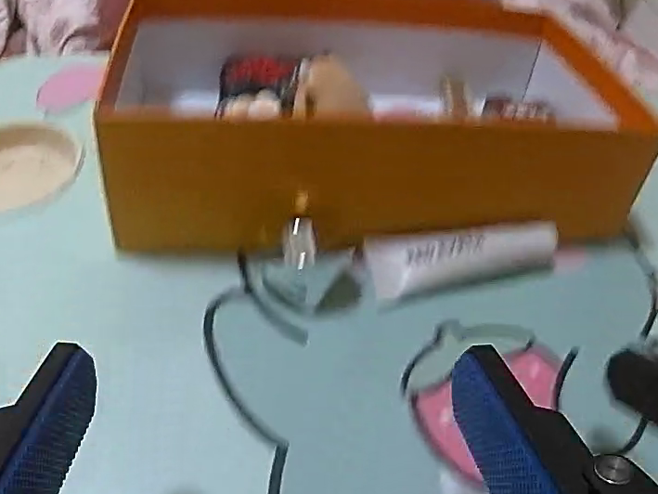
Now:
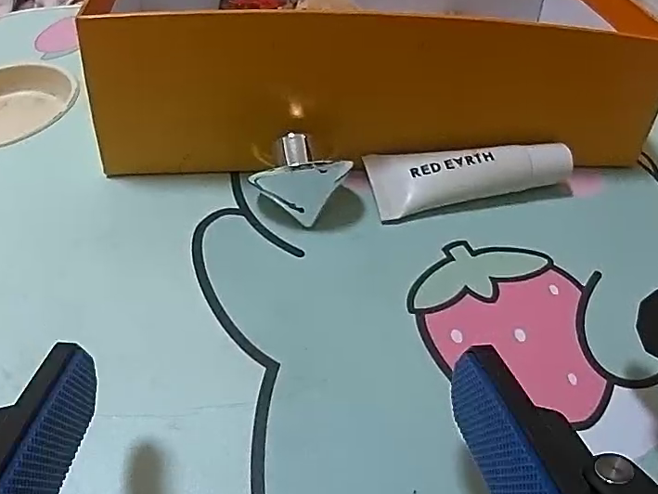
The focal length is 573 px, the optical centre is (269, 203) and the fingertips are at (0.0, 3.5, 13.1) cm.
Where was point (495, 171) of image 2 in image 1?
[484, 252]
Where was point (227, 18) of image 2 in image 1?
[239, 124]
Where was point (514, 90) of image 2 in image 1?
[506, 183]
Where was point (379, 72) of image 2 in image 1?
[381, 171]
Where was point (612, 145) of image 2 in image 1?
[595, 220]
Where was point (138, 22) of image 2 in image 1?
[155, 126]
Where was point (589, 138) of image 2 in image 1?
[574, 216]
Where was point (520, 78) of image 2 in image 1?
[512, 173]
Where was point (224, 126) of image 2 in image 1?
[232, 214]
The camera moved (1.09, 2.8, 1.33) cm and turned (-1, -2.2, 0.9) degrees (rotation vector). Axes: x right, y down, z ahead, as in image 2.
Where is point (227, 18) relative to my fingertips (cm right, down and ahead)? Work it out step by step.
Match in image 1: (239, 124)
Lens distortion: small
With the camera's turn undone = (239, 124) rotated by (1, 2.2, -0.9) degrees = (260, 114)
Disparity in y = 114 − 18 = 96 px
Pixels from centre = 114 − 203 = -89 px
Depth = (focal length × move down − pixels from centre × move ahead) / disparity = (573 × 2.8 − (-89) × 1.33) / 96 = (1604.4 − (-118.37)) / 96 = 1722.77 / 96 = 17.9 cm
Right of the camera ≈ -1.4 cm
Down from the camera ≈ -6.0 cm
Offset = (right, down, depth) − fingertips = (-1.4, -6.0, 17.9) − (0.0, 3.5, 13.1) = (-1.4, -9.5, 4.8) cm
Would the fingertips close on that exact spot? no
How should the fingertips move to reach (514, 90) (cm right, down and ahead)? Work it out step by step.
Match in image 1: (506, 183)
Lens distortion: too large to triangulate
Estimated depth ≈ 19.8 cm
Right of the camera ≈ 9.2 cm
Down from the camera ≈ -4.2 cm
Offset = (right, down, depth) − fingertips = (9.2, -4.2, 19.8) − (0.0, 3.5, 13.1) = (9.2, -7.7, 6.7) cm
Would the fingertips close on that exact spot? no
